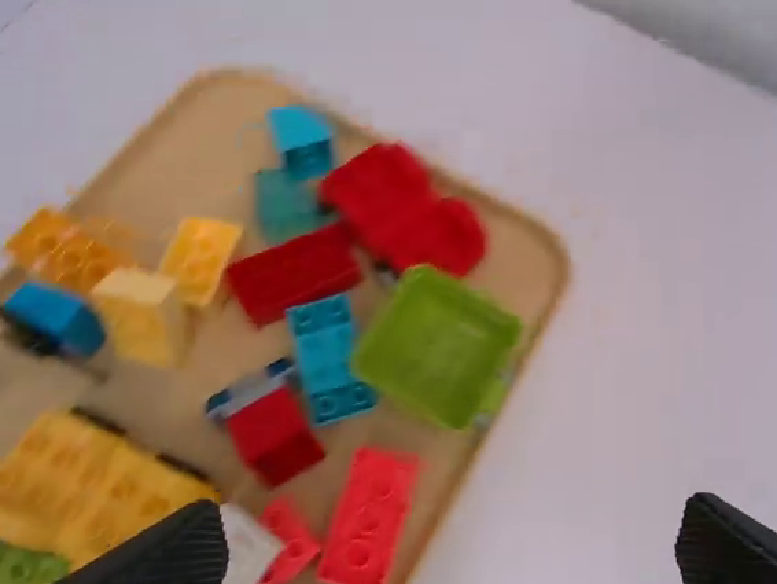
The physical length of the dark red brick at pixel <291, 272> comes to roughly 6.6 centimeters.
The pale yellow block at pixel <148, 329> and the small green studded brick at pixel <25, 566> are 11.6 centimeters apart.
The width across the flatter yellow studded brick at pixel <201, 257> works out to 3.5 centimeters.
